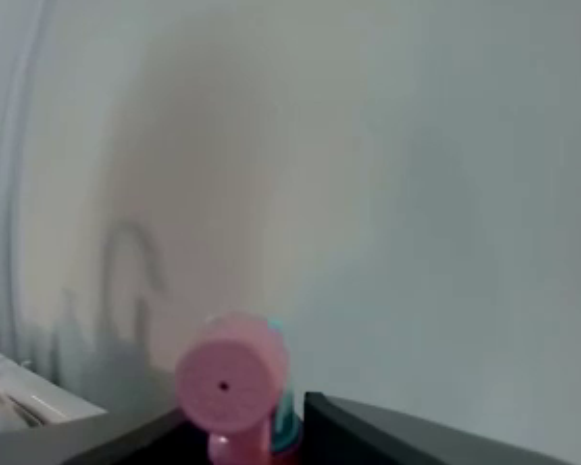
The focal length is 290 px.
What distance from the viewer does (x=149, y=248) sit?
34.8 cm

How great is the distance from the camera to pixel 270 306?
0.303 m

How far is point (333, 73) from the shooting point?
0.290 meters

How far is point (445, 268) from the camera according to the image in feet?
0.848

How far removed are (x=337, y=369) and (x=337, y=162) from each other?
0.213 m

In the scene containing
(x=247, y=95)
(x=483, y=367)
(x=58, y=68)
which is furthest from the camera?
(x=58, y=68)

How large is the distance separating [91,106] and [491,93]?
0.545 meters

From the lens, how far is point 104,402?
37.1cm

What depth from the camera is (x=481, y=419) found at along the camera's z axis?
0.788 ft

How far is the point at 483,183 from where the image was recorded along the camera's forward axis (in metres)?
0.250

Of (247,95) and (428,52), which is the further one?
(247,95)

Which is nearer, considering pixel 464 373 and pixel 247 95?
pixel 464 373

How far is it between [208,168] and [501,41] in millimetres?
353

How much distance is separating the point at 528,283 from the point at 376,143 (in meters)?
0.202

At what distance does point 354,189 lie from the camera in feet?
0.928

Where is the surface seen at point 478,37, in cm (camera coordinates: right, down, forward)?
(20.0, -20.7, 25.0)

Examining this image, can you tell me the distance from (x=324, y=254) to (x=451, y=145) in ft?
0.540

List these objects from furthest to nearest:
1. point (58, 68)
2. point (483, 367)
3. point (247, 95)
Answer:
1. point (58, 68)
2. point (247, 95)
3. point (483, 367)

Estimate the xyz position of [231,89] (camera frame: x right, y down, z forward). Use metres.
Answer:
(-0.067, -0.171, 0.322)

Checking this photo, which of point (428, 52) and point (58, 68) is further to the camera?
point (58, 68)

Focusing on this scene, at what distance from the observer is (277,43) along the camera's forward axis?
1.012 ft

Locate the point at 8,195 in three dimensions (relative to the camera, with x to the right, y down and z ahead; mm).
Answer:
(-610, -92, 470)

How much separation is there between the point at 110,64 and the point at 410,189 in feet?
1.570
